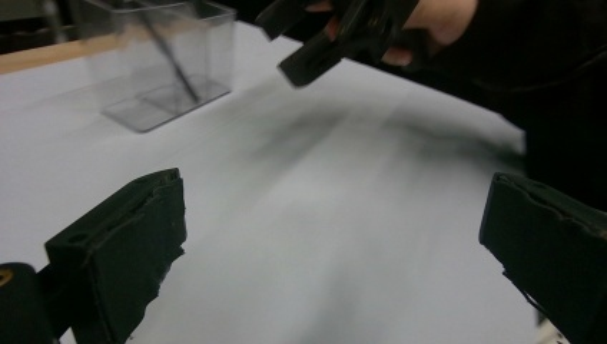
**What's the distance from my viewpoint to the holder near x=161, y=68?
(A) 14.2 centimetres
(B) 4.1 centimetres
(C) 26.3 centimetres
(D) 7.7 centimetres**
C

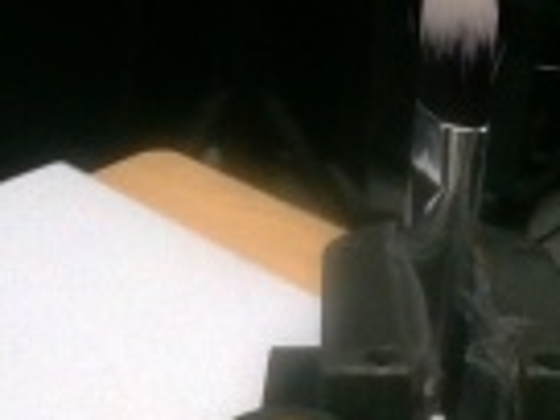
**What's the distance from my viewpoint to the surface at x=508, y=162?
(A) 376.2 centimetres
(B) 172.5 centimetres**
B

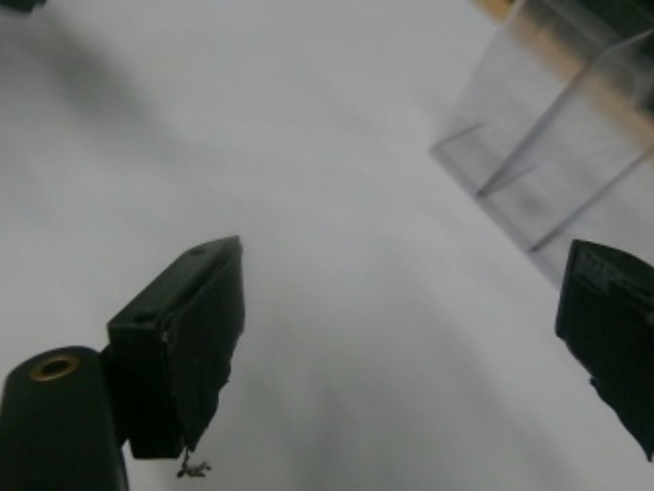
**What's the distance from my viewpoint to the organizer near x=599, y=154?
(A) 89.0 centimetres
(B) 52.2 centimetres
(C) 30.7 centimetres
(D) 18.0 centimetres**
D

